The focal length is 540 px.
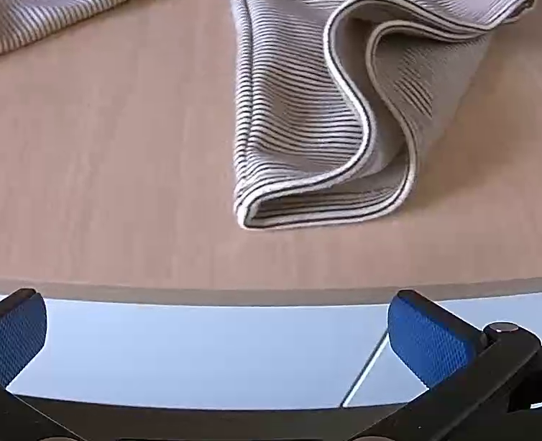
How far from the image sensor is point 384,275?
0.223 m

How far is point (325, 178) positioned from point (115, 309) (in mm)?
106

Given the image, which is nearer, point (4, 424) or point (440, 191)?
point (4, 424)

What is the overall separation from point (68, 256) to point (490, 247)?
19.1cm

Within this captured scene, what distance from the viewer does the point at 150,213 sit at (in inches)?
9.18

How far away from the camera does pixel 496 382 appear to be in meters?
0.080

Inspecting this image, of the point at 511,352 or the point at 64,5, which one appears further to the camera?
the point at 64,5

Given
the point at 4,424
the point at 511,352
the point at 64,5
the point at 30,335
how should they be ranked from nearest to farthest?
the point at 4,424 < the point at 511,352 < the point at 30,335 < the point at 64,5

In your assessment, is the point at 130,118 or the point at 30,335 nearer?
the point at 30,335

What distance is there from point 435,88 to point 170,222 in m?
0.153

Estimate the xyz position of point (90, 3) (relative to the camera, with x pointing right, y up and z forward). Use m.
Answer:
(-0.119, 0.143, 0.313)

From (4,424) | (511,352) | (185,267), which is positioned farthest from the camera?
(185,267)

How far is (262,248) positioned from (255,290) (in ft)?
0.067

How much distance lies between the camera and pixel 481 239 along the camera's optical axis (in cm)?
23.6

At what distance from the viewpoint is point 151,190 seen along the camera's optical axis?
24.1cm

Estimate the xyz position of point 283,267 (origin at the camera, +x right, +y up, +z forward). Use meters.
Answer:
(0.005, -0.020, 0.221)

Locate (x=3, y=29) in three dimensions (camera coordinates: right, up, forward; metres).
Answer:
(-0.173, 0.121, 0.293)

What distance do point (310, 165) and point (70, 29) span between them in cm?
20.0

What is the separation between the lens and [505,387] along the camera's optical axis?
0.080 meters

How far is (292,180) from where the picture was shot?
21.4 cm

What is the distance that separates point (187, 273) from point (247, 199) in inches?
1.56

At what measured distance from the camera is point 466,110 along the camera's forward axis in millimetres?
289

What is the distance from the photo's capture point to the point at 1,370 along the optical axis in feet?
0.332
